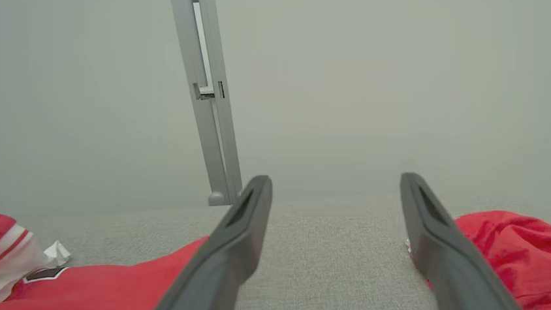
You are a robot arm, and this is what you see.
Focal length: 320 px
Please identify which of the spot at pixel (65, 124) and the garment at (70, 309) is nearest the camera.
The garment at (70, 309).
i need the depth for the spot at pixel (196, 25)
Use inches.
26.7 in.
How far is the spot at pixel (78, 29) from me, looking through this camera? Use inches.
27.4 in.
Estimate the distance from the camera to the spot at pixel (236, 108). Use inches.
28.6 in.
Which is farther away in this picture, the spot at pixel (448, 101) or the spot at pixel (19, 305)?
The spot at pixel (448, 101).
